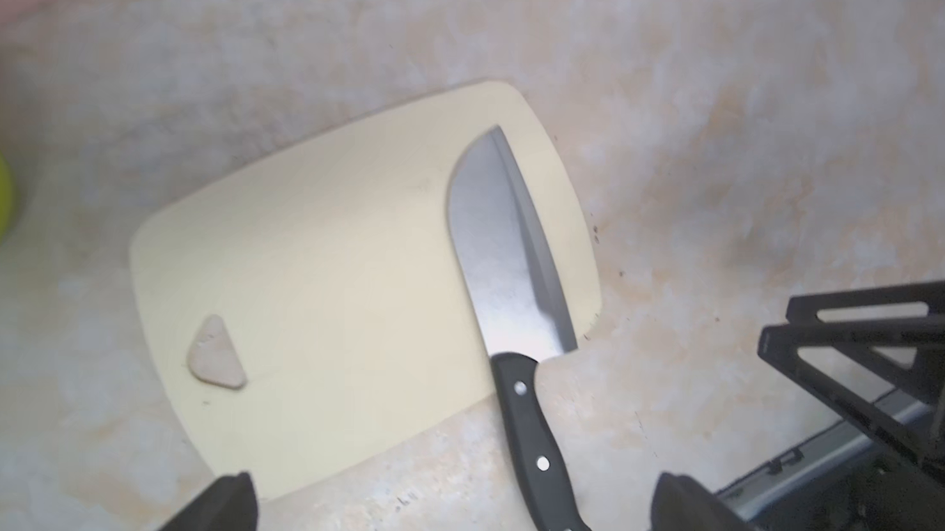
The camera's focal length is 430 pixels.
Is the cutting board at (309, 249) within a radius of 40 cm around the gripper fingertips? (yes/no) Answer: Yes.
What's the approach distance from the fingertips to the knife at (500, 244)? A rough figure will do. Answer: 20 cm.
L/R offset to the knife at (500, 244) from the tips? A rough figure will do. Answer: Right 4 cm.
